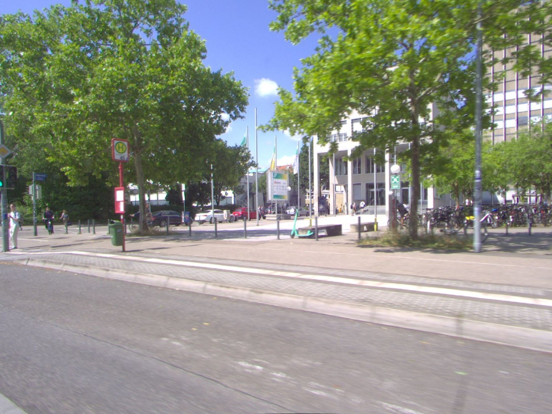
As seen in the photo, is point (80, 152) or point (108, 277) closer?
point (108, 277)

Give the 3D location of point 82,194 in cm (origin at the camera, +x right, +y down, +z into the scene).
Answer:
(-2106, -129, 3849)

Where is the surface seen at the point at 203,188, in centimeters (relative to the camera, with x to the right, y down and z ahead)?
(-1095, -273, 5264)

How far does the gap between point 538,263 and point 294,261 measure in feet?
16.6

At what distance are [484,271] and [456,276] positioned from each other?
801mm

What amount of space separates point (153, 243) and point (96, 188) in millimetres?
31715

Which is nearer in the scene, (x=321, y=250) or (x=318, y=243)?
(x=321, y=250)

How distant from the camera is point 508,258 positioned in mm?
7265

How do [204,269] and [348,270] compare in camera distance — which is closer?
[348,270]

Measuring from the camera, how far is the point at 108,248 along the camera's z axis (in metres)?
11.3

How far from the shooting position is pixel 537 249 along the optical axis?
8.70 m

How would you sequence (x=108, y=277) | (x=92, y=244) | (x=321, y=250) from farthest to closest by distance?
(x=92, y=244)
(x=321, y=250)
(x=108, y=277)

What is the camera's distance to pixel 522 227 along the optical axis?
18304 millimetres

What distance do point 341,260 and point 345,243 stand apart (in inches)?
141

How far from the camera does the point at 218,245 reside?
10996mm

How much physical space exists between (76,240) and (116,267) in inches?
378

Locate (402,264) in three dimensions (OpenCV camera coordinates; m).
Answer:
(2.63, 1.15, 6.88)

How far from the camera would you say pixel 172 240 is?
13171 millimetres

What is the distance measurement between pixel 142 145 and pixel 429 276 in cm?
1573

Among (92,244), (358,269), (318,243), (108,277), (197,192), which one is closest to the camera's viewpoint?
(358,269)

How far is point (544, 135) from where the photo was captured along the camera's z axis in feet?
58.8

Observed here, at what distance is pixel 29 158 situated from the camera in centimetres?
3497

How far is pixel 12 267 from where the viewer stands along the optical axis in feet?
31.0
